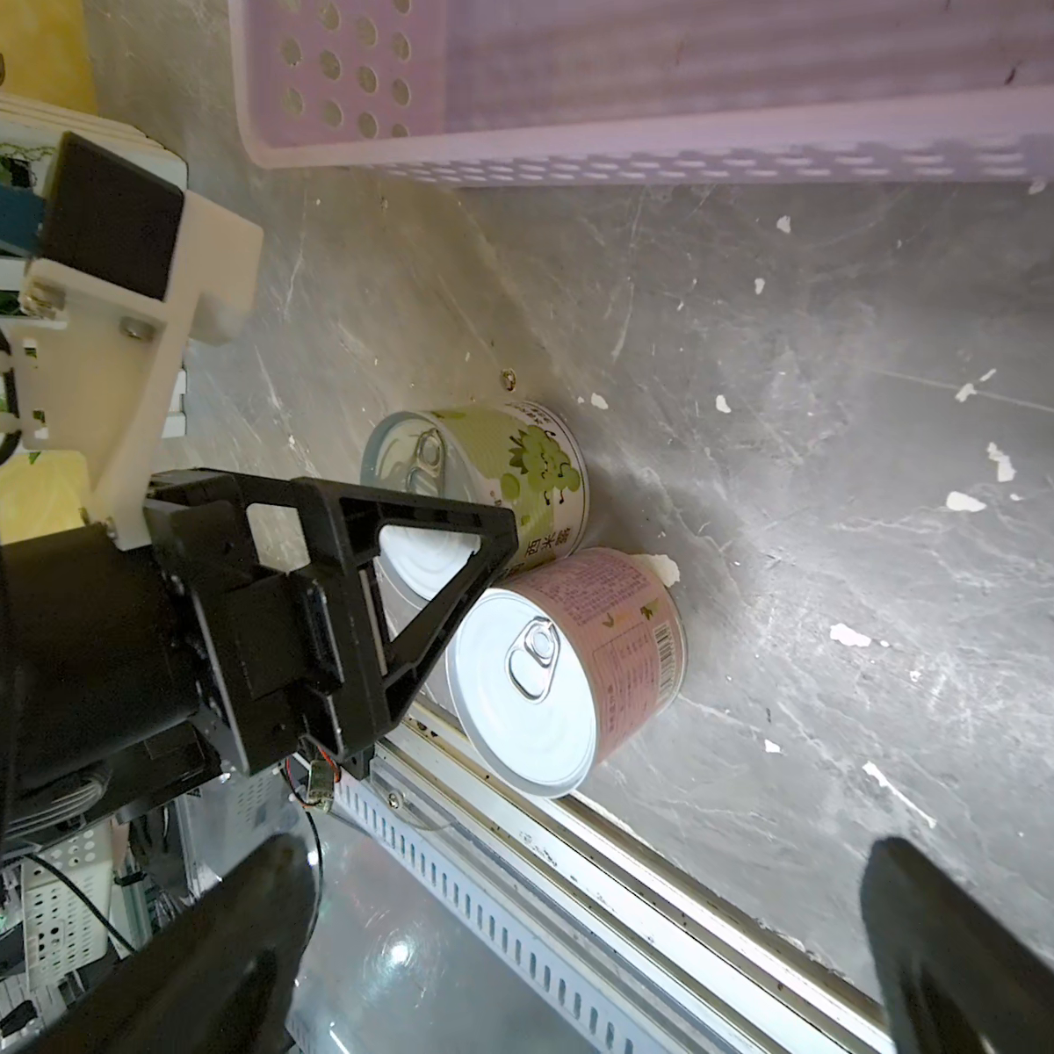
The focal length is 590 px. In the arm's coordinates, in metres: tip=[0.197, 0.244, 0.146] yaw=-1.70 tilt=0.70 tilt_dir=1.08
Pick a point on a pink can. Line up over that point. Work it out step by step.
Pink can: at (566, 653)
Going straight down, the gripper lands at: (833, 605)
Error right in the picture: about -0.068 m
Error up in the picture: about -0.014 m
Picture right, in the arm's axes = (cos(yaw), sin(yaw)) = (cos(-1.70), sin(-1.70)) = (-0.129, -0.992)
Picture up, in the arm's axes = (-sin(yaw), cos(yaw)) = (0.992, -0.129)
Move = error right * picture right + error up * picture up = -0.068 * (-0.129, -0.992) + (-0.014) * (0.992, -0.129) = (-0.005, 0.069) m
Goal = tip + move = (0.197, 0.244) + (-0.005, 0.069) = (0.192, 0.313) m
Length of the move = sqrt((-0.005)^2 + 0.069^2) = 0.069 m
Lined up before moving (within 0.02 m)? 0.069 >= 0.02, so no
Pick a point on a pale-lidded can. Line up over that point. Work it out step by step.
Pale-lidded can: at (490, 455)
Going straight down, the gripper lands at: (833, 605)
Error right in the picture: about -0.112 m
Error up in the picture: about 0.044 m
Picture right, in the arm's axes = (cos(yaw), sin(yaw)) = (cos(-1.70), sin(-1.70)) = (-0.129, -0.992)
Picture up, in the arm's axes = (-sin(yaw), cos(yaw)) = (0.992, -0.129)
Move = error right * picture right + error up * picture up = -0.112 * (-0.129, -0.992) + 0.044 * (0.992, -0.129) = (0.058, 0.105) m
Goal = tip + move = (0.197, 0.244) + (0.058, 0.105) = (0.255, 0.349) m
Length of the move = sqrt(0.058^2 + 0.105^2) = 0.120 m
Lined up before moving (within 0.02 m)? 0.120 >= 0.02, so no
